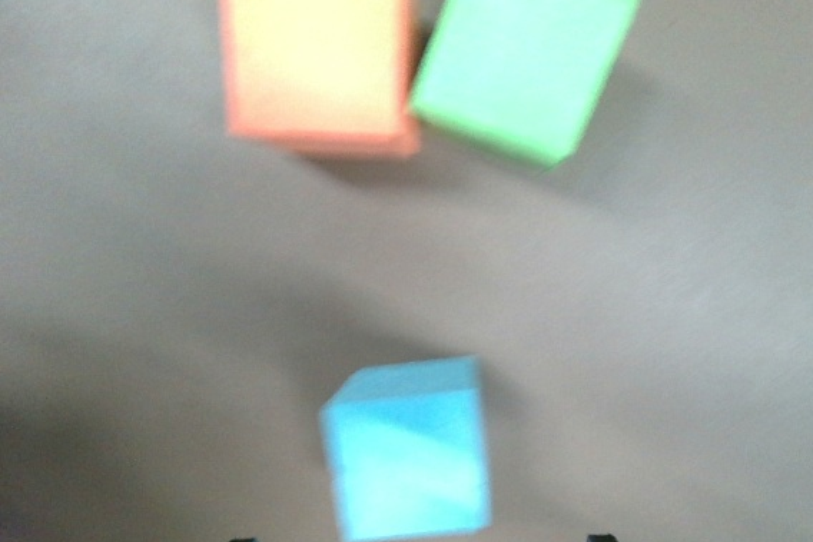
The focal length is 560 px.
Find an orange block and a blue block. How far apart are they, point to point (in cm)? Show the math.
Orange block: pixel (317, 69), depth ≈ 19.4 cm
Blue block: pixel (402, 426), depth ≈ 20.2 cm
Gap in the image plane ≈ 13.1 cm
Depth gap = 20.2 − 19.4 = 0.8 cm
Straight-line distance = √(gap in the image plane² + depth gap²) = √(13.1² + 0.8²) = 13.1 cm
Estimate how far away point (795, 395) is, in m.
0.274
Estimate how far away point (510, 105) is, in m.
0.197
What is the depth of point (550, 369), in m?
0.276
